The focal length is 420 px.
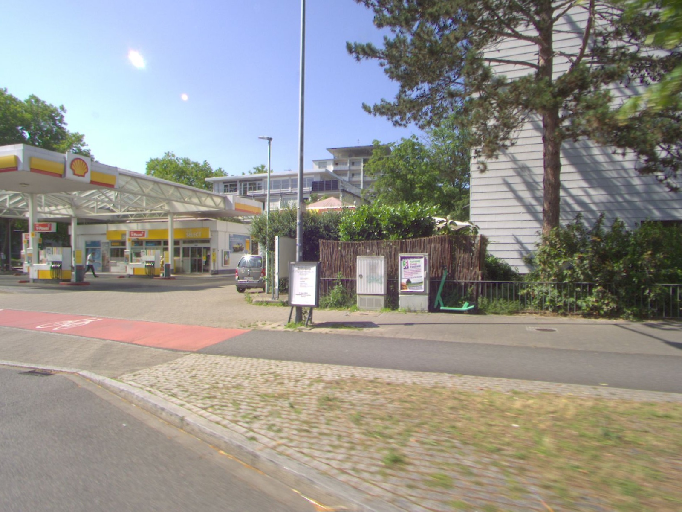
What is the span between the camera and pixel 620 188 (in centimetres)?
1445

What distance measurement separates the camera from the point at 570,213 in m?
15.0

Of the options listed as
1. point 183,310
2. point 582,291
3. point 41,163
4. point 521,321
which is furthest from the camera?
point 41,163

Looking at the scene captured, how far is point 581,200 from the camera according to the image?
14846 millimetres

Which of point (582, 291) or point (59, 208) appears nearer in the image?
point (582, 291)

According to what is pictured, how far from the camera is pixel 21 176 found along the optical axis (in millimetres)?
19150

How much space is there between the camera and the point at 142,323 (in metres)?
9.51

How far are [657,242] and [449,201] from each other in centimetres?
3543

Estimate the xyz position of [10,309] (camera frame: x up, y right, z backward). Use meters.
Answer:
(-1.49, -9.52, -11.94)

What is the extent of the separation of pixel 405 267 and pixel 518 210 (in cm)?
712

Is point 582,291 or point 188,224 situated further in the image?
point 188,224

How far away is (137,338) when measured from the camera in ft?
26.7

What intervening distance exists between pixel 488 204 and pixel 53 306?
15.0 metres

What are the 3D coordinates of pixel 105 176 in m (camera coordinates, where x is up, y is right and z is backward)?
(3.88, -11.93, -21.21)

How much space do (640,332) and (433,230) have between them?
18.5ft

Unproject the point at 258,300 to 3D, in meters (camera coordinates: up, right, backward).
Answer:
(-1.31, -2.51, -12.68)

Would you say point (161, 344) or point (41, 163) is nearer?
point (161, 344)

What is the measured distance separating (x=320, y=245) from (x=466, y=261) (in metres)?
3.98

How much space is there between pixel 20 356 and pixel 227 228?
93.9 feet

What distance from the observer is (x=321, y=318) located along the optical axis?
32.4 feet

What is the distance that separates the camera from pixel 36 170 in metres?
18.1

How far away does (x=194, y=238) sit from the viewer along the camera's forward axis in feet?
114

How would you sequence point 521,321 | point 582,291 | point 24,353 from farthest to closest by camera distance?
point 582,291 > point 521,321 > point 24,353
